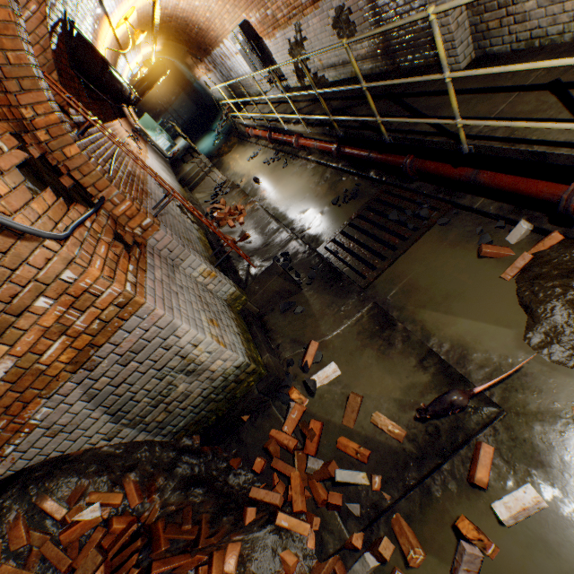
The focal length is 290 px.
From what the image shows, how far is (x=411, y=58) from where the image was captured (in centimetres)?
449

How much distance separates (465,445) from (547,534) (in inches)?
25.3

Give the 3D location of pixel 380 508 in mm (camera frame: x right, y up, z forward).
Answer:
(793, -1878, 2428)

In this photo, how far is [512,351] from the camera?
259 cm

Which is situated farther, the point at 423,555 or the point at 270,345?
the point at 270,345

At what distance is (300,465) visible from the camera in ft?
9.45

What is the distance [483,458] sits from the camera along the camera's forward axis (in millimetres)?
2256

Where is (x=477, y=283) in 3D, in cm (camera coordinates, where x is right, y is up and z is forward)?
(206, 3, 311)

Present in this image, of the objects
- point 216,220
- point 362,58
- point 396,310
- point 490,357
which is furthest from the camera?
point 216,220

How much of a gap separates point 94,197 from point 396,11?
476 centimetres

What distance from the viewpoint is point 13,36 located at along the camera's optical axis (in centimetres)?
220

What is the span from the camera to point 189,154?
41.6 ft

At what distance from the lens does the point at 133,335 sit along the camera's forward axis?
2.36 metres

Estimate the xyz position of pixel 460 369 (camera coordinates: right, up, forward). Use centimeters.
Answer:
(167, -80, 275)

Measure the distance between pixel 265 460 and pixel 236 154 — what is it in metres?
11.6

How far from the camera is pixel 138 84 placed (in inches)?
499

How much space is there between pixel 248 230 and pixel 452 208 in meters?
4.29

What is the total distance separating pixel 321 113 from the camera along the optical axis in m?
5.89

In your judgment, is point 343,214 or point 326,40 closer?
point 343,214

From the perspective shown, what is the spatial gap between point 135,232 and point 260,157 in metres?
7.70

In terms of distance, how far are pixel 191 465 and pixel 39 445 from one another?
53.7 inches

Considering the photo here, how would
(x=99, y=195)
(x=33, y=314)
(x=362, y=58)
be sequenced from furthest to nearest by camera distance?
1. (x=362, y=58)
2. (x=99, y=195)
3. (x=33, y=314)
